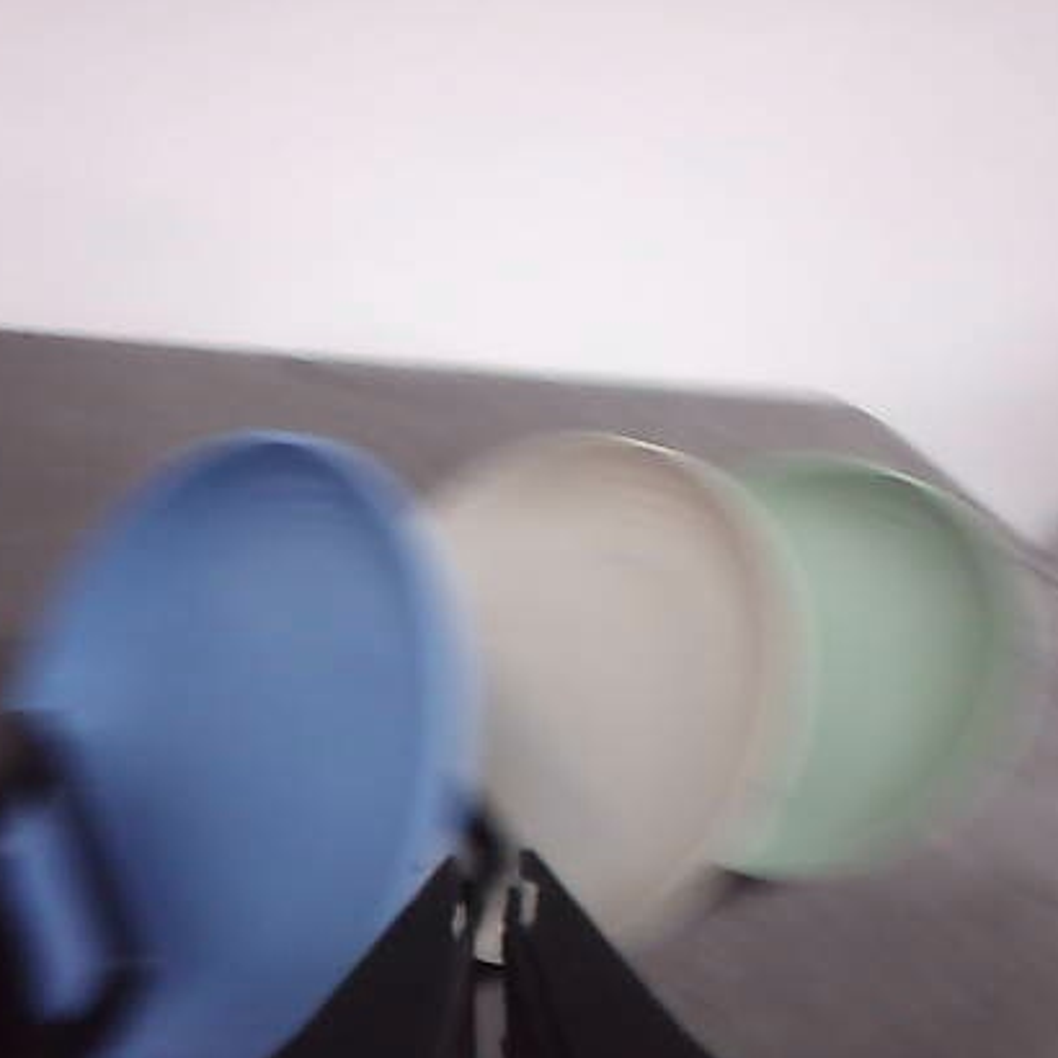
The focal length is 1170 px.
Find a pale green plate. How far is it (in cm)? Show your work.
Location: (907, 584)
Opposite edges: (868, 863), (887, 471)
Size in pixels = √((887 - 868)² + (863 - 471)²) = 392 px
Physical size ≈ 18.0 cm
Depth = focal length · physical size / size in pixels = 1170 · 18.0 / 392 = 53.7 cm
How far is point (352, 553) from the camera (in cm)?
36.3
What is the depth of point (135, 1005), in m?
0.341
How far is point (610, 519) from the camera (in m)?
0.468
